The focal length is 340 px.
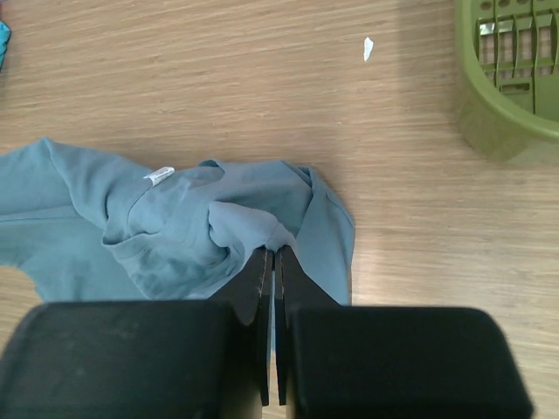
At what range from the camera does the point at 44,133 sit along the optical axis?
574 mm

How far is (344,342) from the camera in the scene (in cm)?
3.2

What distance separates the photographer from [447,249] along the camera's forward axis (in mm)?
358

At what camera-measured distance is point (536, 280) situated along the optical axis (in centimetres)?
33.0

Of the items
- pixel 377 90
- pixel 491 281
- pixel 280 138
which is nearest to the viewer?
pixel 491 281

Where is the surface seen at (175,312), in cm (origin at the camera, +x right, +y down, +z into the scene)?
(-1.0, 1.0, 3.4)

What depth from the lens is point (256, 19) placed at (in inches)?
17.98

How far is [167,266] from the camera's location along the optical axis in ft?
1.08

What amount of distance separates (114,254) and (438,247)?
331mm

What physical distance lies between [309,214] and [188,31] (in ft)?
1.08

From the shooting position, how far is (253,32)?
0.46m

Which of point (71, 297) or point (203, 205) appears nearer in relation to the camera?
point (203, 205)

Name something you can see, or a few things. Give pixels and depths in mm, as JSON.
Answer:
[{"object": "small white scrap", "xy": [368, 48], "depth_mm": 404}, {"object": "small white neck label", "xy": [157, 175], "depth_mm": 358}]

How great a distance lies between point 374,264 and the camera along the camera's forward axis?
381mm

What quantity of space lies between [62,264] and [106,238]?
21.8cm

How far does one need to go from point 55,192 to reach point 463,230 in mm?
471

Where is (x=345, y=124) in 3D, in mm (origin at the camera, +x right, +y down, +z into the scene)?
(77, -101, 405)

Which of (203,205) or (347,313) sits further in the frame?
(203,205)
